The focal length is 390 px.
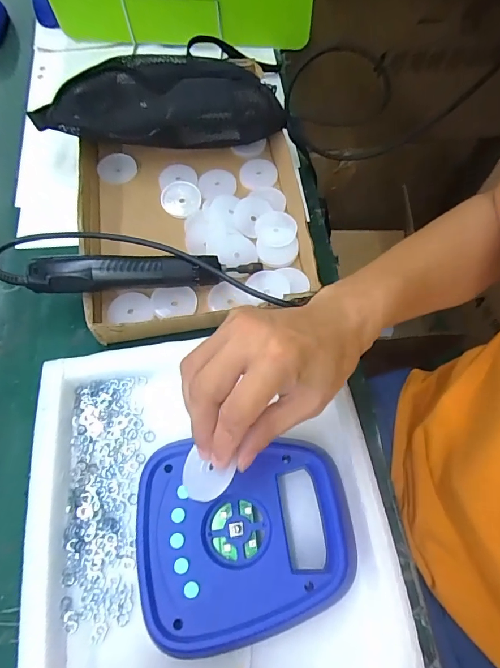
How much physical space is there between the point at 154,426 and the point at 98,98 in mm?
416

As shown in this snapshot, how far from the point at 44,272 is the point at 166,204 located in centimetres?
18.3

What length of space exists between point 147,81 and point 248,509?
20.78 inches

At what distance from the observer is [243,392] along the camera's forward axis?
0.821 feet

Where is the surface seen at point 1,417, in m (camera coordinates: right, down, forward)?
(-0.259, 0.088, 0.417)

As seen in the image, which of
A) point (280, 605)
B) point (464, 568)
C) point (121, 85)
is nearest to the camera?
point (280, 605)

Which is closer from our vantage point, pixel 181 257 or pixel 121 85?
pixel 181 257

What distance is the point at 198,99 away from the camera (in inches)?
21.05

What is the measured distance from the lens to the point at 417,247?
1.259ft

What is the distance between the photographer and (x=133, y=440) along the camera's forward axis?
37.7 centimetres

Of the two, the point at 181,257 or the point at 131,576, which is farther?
the point at 181,257

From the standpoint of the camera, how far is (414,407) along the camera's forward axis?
51.7cm

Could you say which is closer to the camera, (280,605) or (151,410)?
(280,605)

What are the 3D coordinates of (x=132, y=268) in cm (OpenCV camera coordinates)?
(-12.7, -7.1, 43.8)

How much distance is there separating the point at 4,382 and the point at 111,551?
22.0 centimetres

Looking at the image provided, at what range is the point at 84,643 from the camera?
11.88 inches

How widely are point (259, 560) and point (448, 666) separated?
1.122 ft

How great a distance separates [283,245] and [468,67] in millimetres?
777

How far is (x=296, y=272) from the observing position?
467mm

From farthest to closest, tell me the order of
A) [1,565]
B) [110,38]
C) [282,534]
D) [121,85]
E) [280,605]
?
[110,38] → [121,85] → [1,565] → [282,534] → [280,605]

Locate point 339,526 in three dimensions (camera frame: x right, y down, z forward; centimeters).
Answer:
(7.2, 15.4, 30.2)

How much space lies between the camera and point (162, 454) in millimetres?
335

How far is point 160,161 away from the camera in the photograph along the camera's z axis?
0.566 metres
